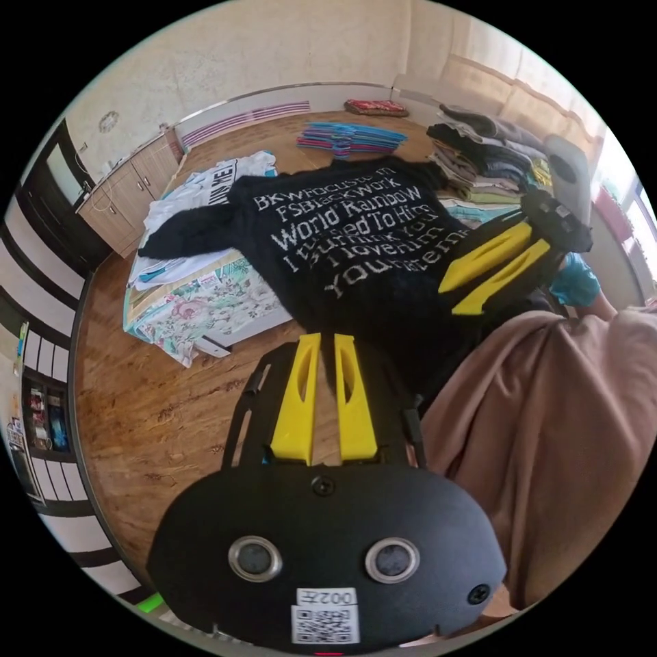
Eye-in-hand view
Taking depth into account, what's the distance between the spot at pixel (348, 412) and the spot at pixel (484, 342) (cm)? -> 24.2 centimetres.
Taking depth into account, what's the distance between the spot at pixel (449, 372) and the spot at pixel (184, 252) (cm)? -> 63.9 centimetres.
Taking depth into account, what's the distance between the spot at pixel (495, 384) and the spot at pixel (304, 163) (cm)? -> 92.1 centimetres.
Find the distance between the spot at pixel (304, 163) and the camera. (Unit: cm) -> 60.2 centimetres.
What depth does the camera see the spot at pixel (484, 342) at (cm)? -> 21.2 centimetres.
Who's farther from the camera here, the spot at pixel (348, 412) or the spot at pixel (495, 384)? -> The spot at pixel (495, 384).
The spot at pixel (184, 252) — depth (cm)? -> 40.5 centimetres.
